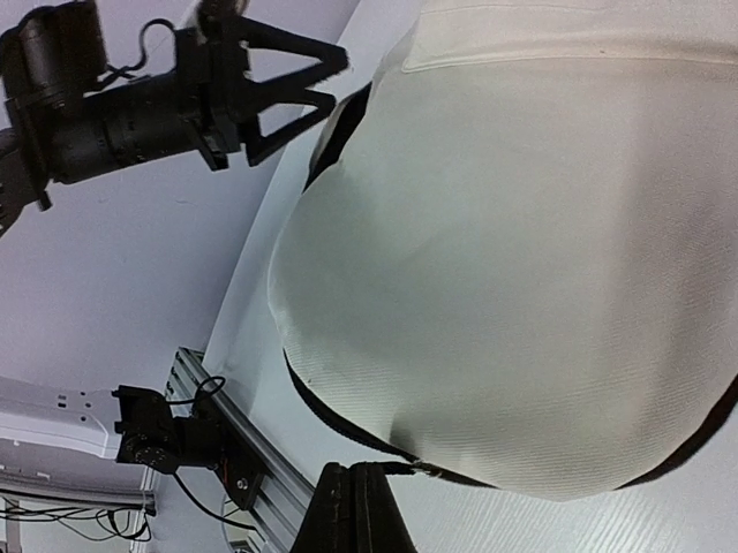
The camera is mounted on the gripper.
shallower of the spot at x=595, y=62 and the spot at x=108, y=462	the spot at x=595, y=62
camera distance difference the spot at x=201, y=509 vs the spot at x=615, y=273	36.7 centimetres
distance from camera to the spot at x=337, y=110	28.1 centimetres
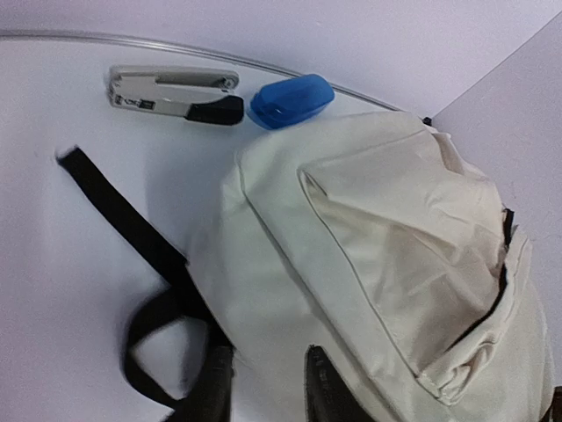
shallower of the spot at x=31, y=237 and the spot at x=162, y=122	the spot at x=31, y=237
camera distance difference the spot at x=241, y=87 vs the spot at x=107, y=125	12.4 centimetres
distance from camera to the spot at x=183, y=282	22.0 centimetres
